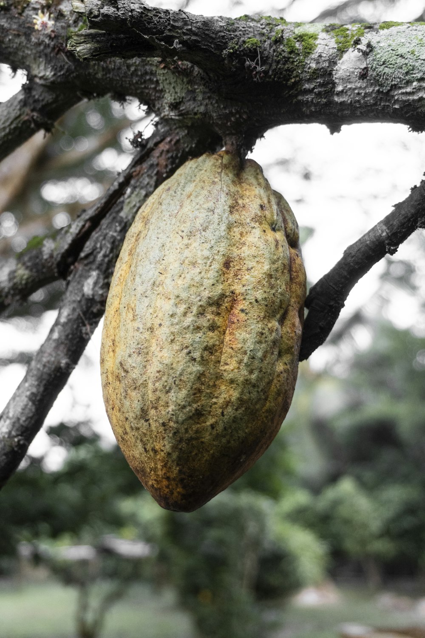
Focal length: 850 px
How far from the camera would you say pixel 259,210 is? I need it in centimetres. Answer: 44.2 centimeters
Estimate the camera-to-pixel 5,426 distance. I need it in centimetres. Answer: 49.4 centimeters
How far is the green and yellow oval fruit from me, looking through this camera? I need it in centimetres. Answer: 41.0 centimeters
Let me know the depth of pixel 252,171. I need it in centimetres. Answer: 46.6 centimeters
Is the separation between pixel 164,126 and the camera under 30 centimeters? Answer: No
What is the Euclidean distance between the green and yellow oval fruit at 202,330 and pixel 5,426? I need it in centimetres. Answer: 15.4 centimeters
